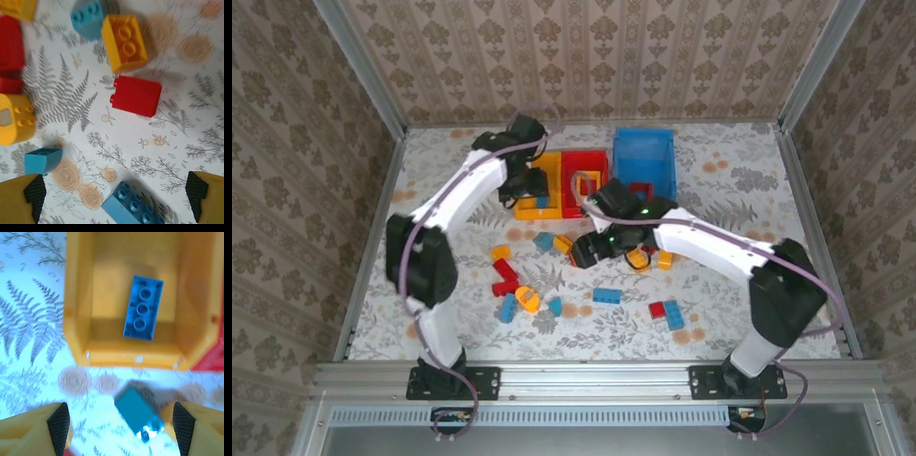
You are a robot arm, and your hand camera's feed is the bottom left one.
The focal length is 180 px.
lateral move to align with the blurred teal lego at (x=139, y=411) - Right by 2 cm.
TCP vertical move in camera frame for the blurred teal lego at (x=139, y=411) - Down.
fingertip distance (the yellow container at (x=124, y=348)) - 9 cm.
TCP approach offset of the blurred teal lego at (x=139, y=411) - 8 cm.
